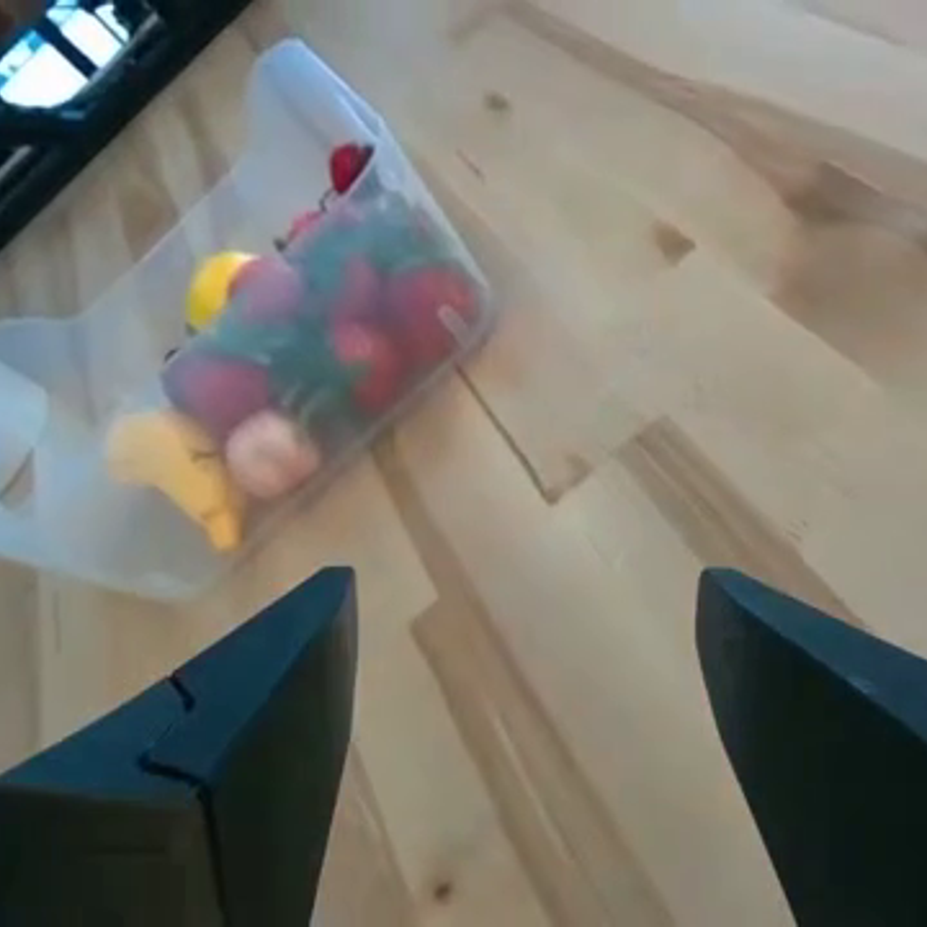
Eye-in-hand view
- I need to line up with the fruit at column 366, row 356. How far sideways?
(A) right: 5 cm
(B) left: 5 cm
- (B) left: 5 cm
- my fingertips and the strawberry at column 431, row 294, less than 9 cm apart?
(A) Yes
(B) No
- (B) No
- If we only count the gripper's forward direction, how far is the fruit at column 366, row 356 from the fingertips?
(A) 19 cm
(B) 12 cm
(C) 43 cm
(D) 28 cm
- (A) 19 cm
